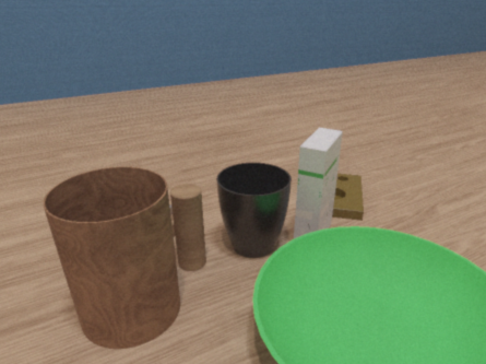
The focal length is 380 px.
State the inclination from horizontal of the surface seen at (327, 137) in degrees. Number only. 1
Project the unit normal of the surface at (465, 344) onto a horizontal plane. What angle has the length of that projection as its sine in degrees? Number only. 29
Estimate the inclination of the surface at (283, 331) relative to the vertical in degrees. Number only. 51
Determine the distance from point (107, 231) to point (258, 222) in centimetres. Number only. 13.3
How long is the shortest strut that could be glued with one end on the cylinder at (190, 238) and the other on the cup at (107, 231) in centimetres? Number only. 1.8
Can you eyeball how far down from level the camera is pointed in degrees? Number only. 27
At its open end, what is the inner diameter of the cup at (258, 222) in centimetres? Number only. 6.2
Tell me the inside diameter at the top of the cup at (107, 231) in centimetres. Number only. 7.2
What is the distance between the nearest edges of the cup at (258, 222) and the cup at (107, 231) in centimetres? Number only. 5.5
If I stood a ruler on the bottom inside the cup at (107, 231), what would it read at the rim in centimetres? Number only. 9.6
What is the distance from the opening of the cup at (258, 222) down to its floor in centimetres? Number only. 6.9
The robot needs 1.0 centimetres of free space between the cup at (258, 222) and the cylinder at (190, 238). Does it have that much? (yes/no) Yes
